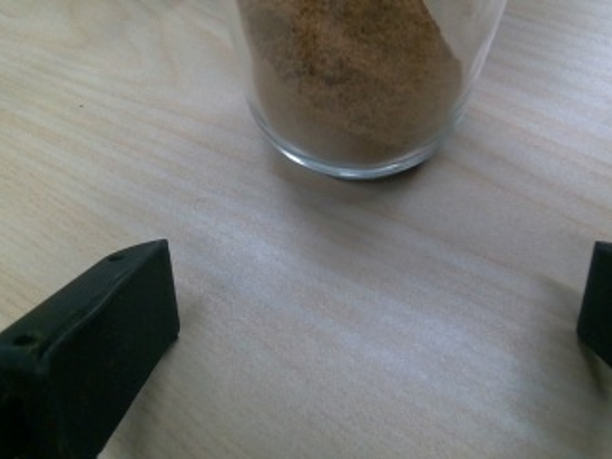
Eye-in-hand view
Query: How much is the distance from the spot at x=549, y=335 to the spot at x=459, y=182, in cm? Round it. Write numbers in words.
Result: Six centimetres.
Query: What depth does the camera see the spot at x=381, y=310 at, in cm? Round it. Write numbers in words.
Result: Thirteen centimetres.
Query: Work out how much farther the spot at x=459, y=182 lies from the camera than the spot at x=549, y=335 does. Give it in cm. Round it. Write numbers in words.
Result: Three centimetres.
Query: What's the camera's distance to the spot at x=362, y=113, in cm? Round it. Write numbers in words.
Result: Twelve centimetres.
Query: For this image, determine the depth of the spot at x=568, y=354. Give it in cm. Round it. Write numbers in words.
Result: Twelve centimetres.
